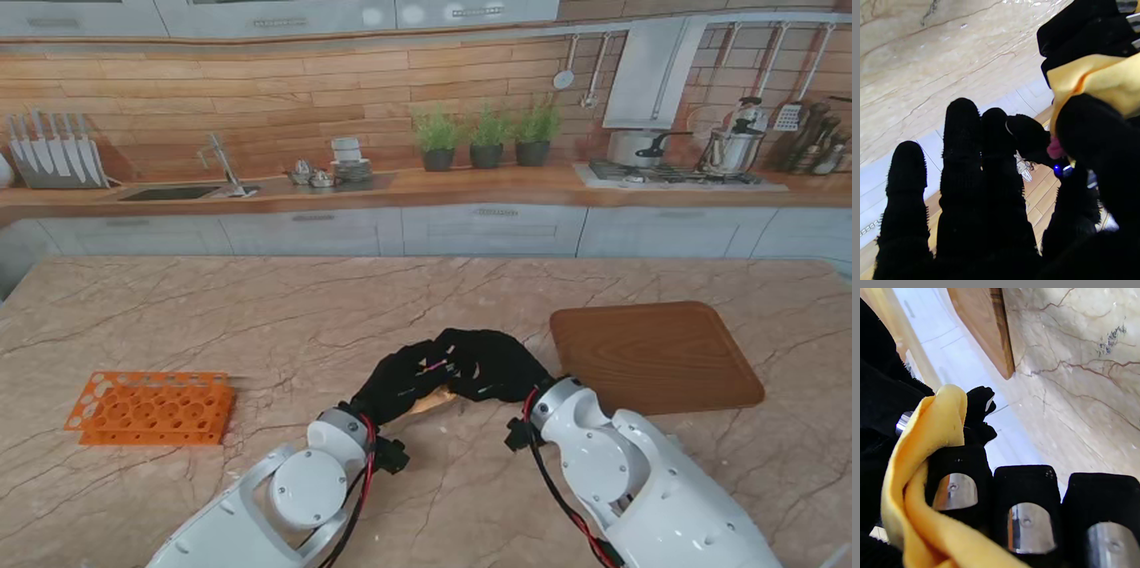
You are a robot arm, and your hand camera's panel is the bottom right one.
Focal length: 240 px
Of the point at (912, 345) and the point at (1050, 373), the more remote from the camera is the point at (912, 345).
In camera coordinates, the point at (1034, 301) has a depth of 0.224 metres.
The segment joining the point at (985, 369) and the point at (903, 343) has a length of 0.301 metres.
